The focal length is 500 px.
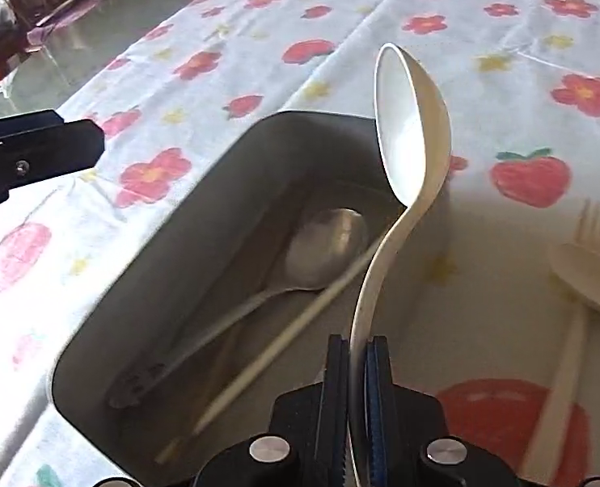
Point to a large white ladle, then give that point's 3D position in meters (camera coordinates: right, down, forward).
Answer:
(407,136), at (0.034, -0.035, 0.156)

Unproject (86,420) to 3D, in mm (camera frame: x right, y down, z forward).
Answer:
(-104, 84, 213)

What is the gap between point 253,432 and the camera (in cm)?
22.0

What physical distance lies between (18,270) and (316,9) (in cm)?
41.9

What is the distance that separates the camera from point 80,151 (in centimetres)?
17.2

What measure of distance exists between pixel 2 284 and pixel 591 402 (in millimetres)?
406

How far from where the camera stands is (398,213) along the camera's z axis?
280 mm

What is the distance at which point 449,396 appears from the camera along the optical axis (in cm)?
20.5

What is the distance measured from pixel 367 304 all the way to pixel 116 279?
15.0 centimetres

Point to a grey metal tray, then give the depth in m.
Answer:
[133,322], 0.244 m

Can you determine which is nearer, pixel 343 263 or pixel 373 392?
pixel 373 392

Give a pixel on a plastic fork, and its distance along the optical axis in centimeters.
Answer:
(589, 241), 23.3 centimeters

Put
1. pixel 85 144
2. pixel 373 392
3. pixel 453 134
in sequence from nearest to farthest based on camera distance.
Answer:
1. pixel 373 392
2. pixel 85 144
3. pixel 453 134

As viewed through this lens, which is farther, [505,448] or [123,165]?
[123,165]

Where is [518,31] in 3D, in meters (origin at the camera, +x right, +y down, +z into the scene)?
(0.196, -0.195, 0.393)

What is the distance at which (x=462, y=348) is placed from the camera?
0.716ft

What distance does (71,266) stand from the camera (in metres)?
0.338

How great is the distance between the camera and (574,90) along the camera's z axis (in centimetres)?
31.8

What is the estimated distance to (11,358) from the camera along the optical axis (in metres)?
0.294

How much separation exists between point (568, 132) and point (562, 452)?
8.38 inches
